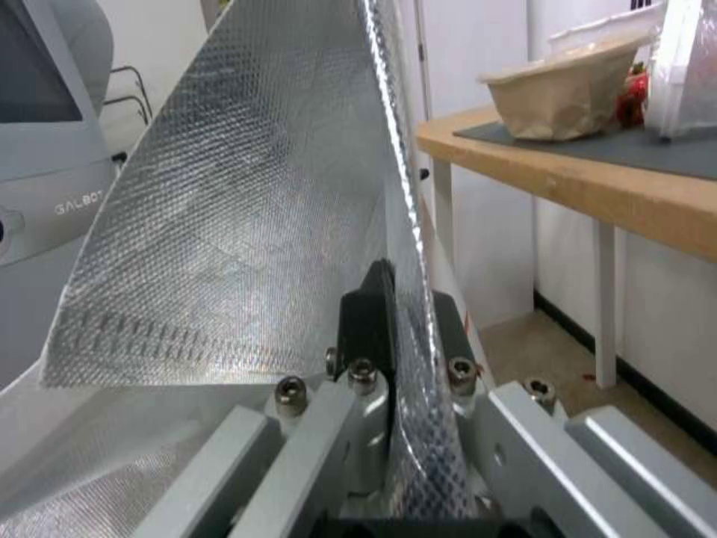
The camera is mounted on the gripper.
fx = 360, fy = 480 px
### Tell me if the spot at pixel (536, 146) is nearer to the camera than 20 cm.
nope

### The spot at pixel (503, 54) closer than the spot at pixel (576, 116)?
nope

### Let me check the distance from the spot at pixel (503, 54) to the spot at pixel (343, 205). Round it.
In the real scene, the spot at pixel (503, 54) and the spot at pixel (343, 205) are separated by 130 cm, point to point.

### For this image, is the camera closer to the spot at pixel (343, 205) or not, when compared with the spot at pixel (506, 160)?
yep

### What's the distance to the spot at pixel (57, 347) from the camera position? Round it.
The spot at pixel (57, 347) lies at roughly 15 cm from the camera.

